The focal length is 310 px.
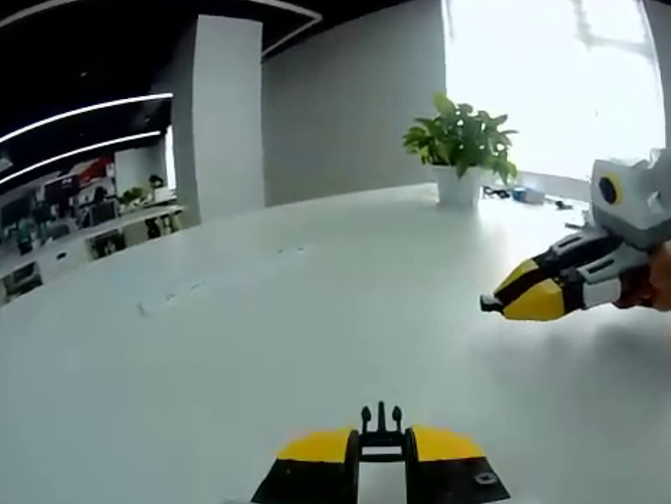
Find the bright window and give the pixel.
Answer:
[553,71]

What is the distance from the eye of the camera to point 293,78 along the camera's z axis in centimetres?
306.5

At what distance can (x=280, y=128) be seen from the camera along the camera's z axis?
3.396 metres

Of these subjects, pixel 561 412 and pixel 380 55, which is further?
pixel 380 55

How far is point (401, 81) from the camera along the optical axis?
2298mm

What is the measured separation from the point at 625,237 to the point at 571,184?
6.687ft

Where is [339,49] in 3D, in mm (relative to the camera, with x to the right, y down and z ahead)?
(-27, -2043, 2577)

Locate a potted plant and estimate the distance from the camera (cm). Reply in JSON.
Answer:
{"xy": [463, 152], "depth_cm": 78.5}

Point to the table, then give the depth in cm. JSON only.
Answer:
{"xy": [187, 358], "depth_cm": 22.9}

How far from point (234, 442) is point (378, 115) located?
2782mm

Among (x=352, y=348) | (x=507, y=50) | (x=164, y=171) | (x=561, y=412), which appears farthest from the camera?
(x=164, y=171)

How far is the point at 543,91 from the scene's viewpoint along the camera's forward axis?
1641 millimetres

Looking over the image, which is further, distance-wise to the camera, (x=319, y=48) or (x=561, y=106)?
(x=319, y=48)

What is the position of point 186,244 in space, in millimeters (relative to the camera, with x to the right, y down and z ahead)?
(-357, -25, 667)

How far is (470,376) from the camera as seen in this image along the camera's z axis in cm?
18.0

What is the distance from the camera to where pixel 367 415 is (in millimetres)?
129

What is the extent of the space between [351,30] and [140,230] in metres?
3.796

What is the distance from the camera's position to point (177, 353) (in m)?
0.236

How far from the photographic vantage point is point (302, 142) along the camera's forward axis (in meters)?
3.238

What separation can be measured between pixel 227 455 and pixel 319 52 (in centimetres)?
343.4
